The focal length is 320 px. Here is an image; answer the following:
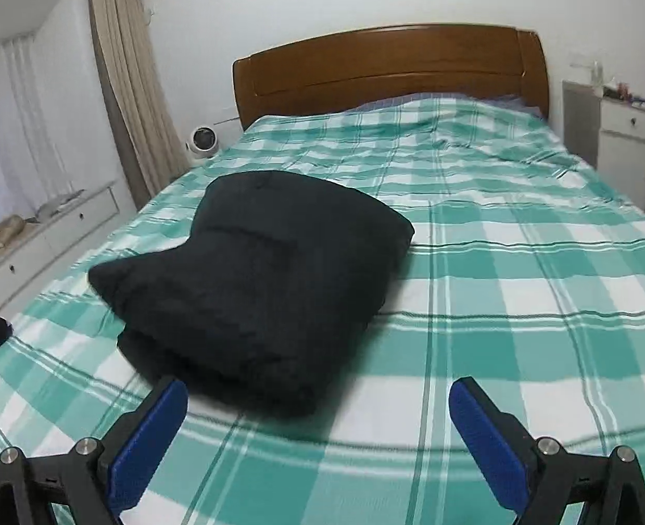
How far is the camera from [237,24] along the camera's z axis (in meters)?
1.645

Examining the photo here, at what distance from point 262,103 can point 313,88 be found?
339 mm

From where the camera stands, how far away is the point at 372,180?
2.764 ft

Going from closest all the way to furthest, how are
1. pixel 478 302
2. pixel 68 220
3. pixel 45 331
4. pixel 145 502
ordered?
pixel 145 502 < pixel 478 302 < pixel 45 331 < pixel 68 220

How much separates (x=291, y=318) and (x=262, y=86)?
189.0 cm

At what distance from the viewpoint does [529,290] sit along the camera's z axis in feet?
1.178

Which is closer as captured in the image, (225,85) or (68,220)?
(68,220)

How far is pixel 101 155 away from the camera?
1.798m

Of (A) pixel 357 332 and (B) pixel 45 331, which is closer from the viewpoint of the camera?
(A) pixel 357 332

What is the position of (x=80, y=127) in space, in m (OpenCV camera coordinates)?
(-1.742, -1.018, 1.703)

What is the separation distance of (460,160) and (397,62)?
0.918 m

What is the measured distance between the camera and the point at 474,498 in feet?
0.558

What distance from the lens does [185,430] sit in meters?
0.267

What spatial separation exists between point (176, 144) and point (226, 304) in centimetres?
250.4

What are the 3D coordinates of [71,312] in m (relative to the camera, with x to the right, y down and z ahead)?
(-0.501, 0.091, 0.494)

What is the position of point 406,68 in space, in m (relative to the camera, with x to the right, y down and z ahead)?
(0.449, -1.040, 1.461)

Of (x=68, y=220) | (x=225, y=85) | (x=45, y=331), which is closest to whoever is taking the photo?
(x=45, y=331)

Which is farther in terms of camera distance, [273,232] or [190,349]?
[273,232]

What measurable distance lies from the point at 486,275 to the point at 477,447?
369 mm

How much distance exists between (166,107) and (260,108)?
3.067 ft

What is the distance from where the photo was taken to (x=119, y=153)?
6.292ft

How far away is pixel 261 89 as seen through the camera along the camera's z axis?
1750mm

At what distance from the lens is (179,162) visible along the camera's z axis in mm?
2318
